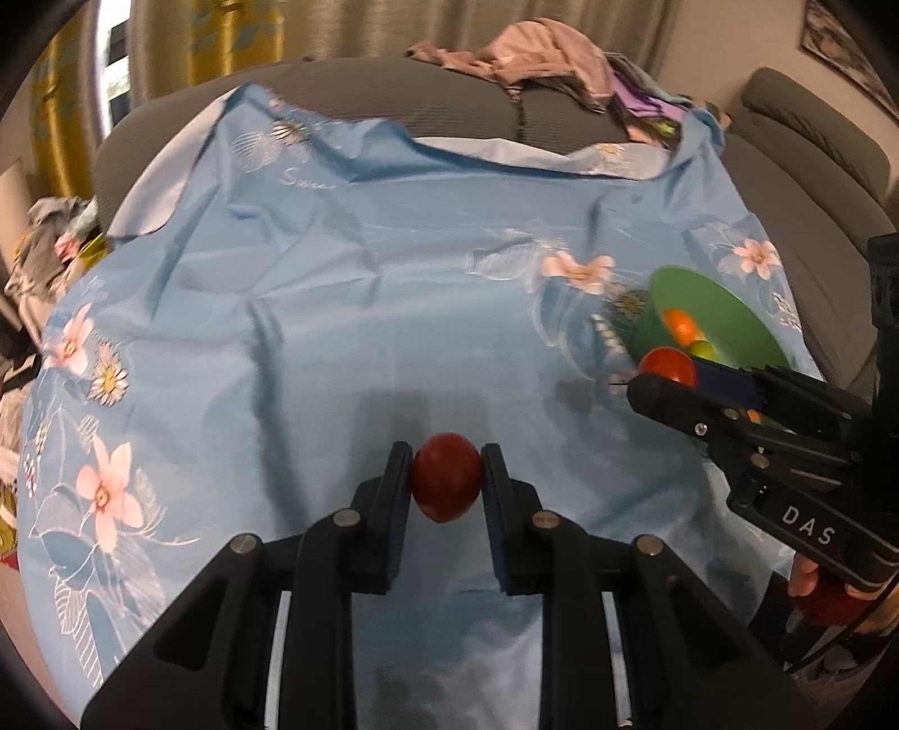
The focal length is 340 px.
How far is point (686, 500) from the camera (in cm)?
18.7
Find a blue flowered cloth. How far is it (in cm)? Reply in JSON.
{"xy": [337, 315], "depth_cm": 27.4}
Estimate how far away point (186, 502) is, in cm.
16.4
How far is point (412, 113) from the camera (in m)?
0.432
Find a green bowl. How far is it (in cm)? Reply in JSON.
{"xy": [725, 315], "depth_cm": 30.1}
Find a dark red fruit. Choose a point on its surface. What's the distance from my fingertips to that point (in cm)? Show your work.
Where the fingertips would meet: pixel (450, 456), depth: about 13.1 cm
Dark red fruit: pixel (445, 484), depth: about 10.1 cm
Ahead = object depth - fingertip depth = 10.1 - 13.1 = -3.0 cm
Right of the fingertips: about -0.1 cm
Down from the fingertips: about 0.1 cm
Total distance = sqrt(ahead^2 + right^2 + down^2) = sqrt((-3.0)^2 + (-0.1)^2 + 0.1^2) = 3.0 cm
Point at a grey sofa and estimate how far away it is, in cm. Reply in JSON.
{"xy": [450, 107], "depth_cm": 45.0}
